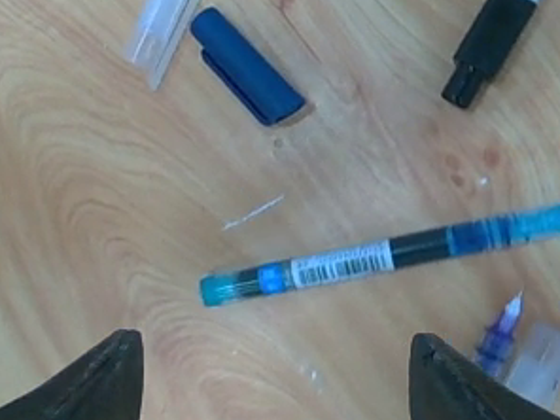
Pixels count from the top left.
[request] Compare the depth of point (46, 173) and point (513, 350). Which is farther?
[reply] point (46, 173)
[request] Along the viewing direction, how far away is point (184, 297)? (Unit: millimeters) A rough figure will do. Number only.
[reply] 235
[request] between point (80, 364) and point (241, 226) which is further from camera
[reply] point (241, 226)
[request] How much is the distance from point (500, 303) to point (46, 173)? (Unit: millimeters) A rough figure will do. Number only.
[reply] 151
[request] how far away is point (420, 163) from point (80, 364)
(Unit: millimeters) A rough figure will do. Number only.
[reply] 128
[request] In this picture, how far from the camera is point (500, 303)? (Unit: millimeters) A rough figure will do. Number only.
[reply] 213
[request] Does point (420, 163) sit beyond the 100 millimeters mark from the camera? Answer yes or no.
[reply] Yes.
